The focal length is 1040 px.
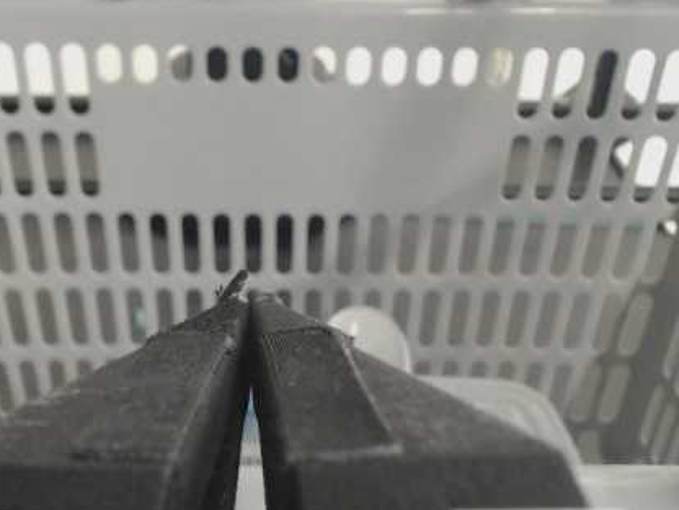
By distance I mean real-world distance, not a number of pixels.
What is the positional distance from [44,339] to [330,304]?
15.9 cm

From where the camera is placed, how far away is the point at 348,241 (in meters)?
0.545

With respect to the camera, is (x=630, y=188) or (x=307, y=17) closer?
(x=307, y=17)

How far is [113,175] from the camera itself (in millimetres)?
512

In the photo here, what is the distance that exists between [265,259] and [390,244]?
0.066m

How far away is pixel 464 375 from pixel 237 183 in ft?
0.552

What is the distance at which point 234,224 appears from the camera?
53.0 cm

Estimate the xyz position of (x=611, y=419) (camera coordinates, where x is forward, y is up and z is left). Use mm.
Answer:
(591, -92, -152)

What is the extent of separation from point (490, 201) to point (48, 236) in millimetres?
227

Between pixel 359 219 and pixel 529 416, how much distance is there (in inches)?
5.24

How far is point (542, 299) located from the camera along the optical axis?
0.564 metres

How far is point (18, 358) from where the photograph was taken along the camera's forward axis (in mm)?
546

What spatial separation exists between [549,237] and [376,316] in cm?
11.1

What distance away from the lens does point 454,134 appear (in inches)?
20.29

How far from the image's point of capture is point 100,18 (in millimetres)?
445

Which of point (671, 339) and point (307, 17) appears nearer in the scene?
point (307, 17)

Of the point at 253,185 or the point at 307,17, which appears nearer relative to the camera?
the point at 307,17

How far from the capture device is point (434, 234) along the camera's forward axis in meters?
0.553

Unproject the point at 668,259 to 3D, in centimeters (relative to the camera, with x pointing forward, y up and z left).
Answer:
(55.6, -0.2, -17.2)

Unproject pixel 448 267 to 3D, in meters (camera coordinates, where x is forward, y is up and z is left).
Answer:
(0.552, -0.006, -0.057)

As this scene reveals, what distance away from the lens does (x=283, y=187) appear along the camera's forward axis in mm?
524
